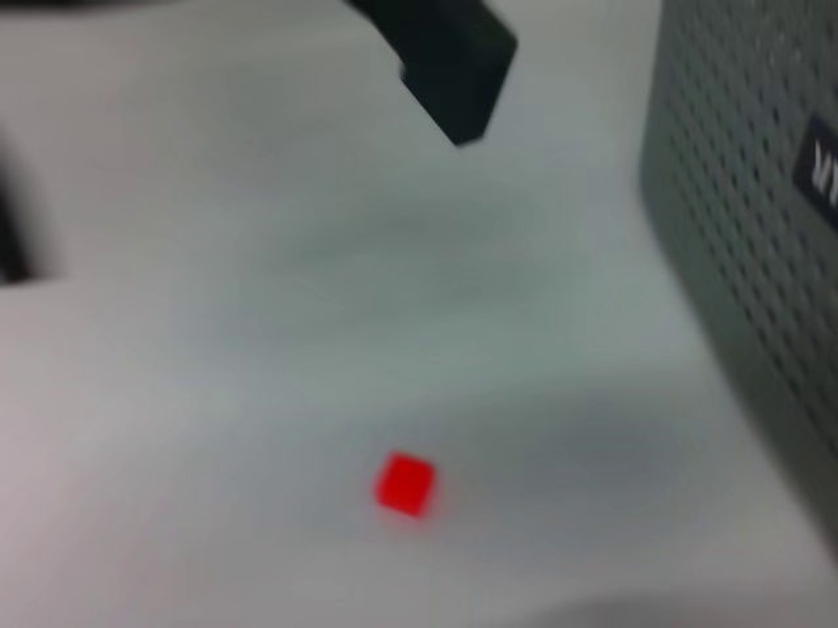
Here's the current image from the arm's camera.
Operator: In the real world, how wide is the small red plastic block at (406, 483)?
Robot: approx. 0.7 inches
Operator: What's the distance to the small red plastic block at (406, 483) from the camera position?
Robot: approx. 10.4 inches
